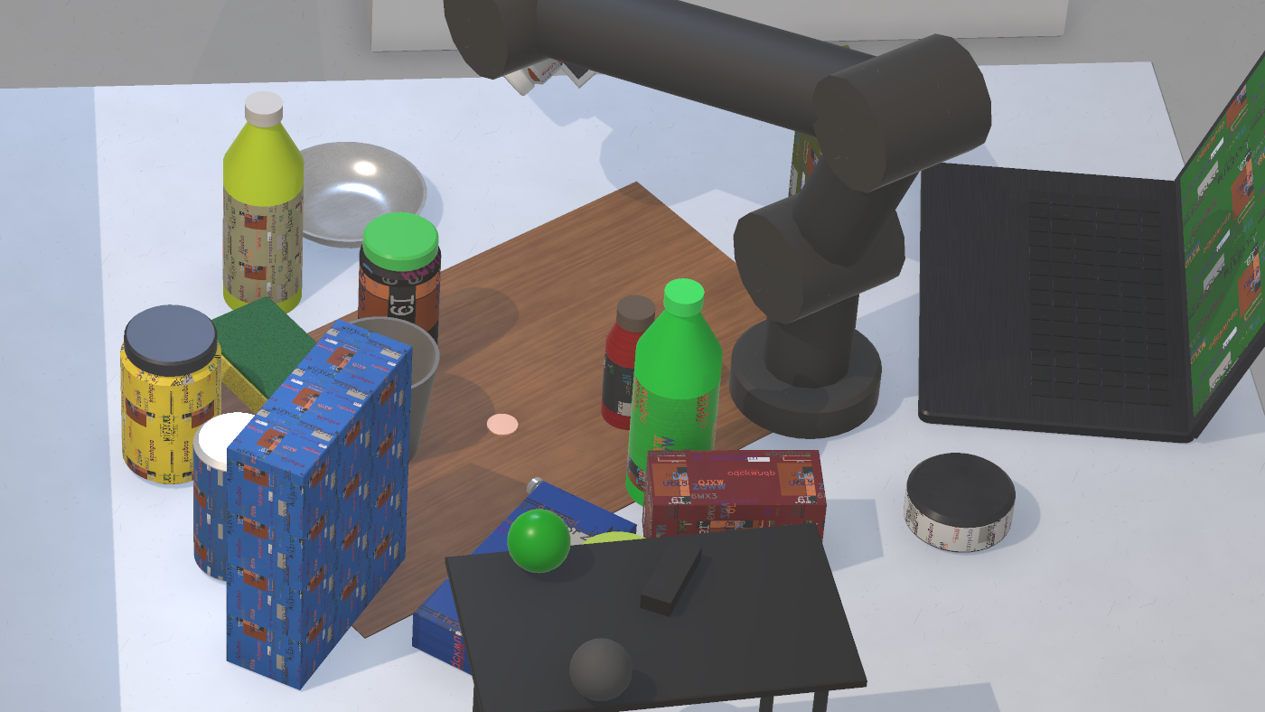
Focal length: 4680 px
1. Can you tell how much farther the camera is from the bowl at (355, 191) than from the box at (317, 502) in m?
0.54 m
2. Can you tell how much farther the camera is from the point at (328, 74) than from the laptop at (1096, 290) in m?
1.48 m
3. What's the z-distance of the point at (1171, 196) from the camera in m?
3.96 m
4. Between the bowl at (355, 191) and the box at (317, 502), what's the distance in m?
0.59 m
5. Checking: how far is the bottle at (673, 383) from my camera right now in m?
3.55 m
